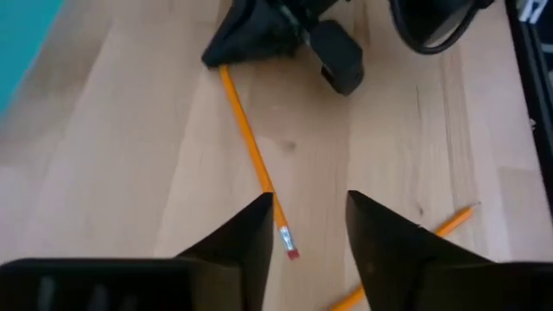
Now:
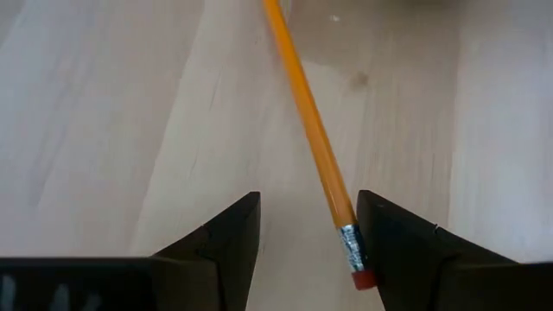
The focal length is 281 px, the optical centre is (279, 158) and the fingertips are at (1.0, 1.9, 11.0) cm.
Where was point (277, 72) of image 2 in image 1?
[241, 144]
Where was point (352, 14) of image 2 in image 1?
[286, 104]
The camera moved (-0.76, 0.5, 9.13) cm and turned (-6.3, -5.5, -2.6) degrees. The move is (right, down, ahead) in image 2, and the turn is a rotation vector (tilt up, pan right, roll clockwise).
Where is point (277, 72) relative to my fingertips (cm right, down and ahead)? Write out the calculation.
Same point in image 1: (241, 144)
Lens distortion: small
With the camera's turn undone = (241, 144) rotated by (6.3, 5.5, 2.6) degrees = (269, 112)
Disparity in y = 112 − 72 = 40 px
Pixels from centre = 112 − 158 = -46 px
Depth = (focal length × move down − pixels from centre × move ahead) ÷ disparity = (281 × 0.5 − (-46) × 9.13) ÷ 40 = (140.5 − (-419.98)) ÷ 40 = 560.48 ÷ 40 = 14.0 cm
Right of the camera = (x − centre x) × depth ÷ focal length = (277 − 279) × 14.0 ÷ 281 = -0.1 cm
Down from the camera = (y − centre y) × depth ÷ focal length = (72 − 158) × 14.0 ÷ 281 = -4.3 cm
Offset = (right, down, depth) − fingertips = (-0.1, -4.3, 14.0) − (1.0, 1.9, 11.0) = (-1.1, -6.2, 3.0) cm
Is that point where the fingertips would close? no
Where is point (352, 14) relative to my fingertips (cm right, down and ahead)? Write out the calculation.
Same point in image 1: (286, 104)
Lens distortion: small
With the camera's turn undone = (286, 104) rotated by (6.3, 5.5, 2.6) degrees = (317, 72)
Disparity in y = 72 − 14 = 58 px
Pixels from centre = 72 − 158 = -86 px
Depth = (focal length × move down − pixels from centre × move ahead) ÷ disparity = (281 × 0.5 − (-86) × 9.13) ÷ 58 = (140.5 − (-785.18)) ÷ 58 = 925.68 ÷ 58 = 16.0 cm
Right of the camera ≈ 4.2 cm
Down from the camera ≈ -8.4 cm
Offset = (right, down, depth) − fingertips = (4.2, -8.4, 16.0) − (1.0, 1.9, 11.0) = (3.2, -10.3, 5.0) cm
Is that point where the fingertips would close? no
